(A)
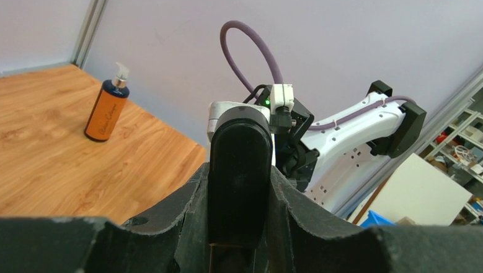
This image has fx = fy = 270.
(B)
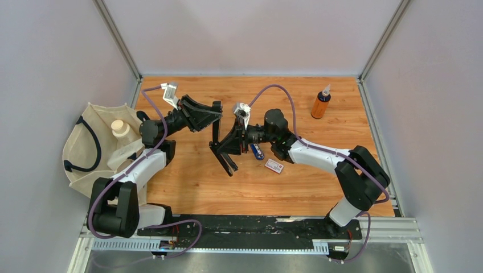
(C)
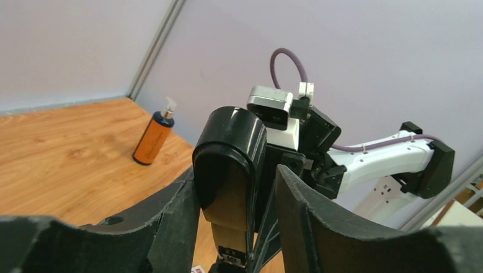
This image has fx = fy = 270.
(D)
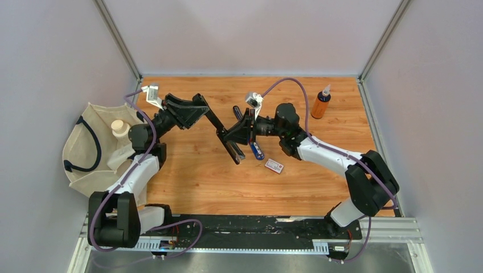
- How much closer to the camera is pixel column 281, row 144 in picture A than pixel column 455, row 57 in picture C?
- 423mm
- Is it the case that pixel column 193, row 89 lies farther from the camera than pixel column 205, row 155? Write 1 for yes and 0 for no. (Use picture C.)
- 1
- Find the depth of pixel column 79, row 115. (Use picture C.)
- 698mm
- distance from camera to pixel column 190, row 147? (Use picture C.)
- 896mm
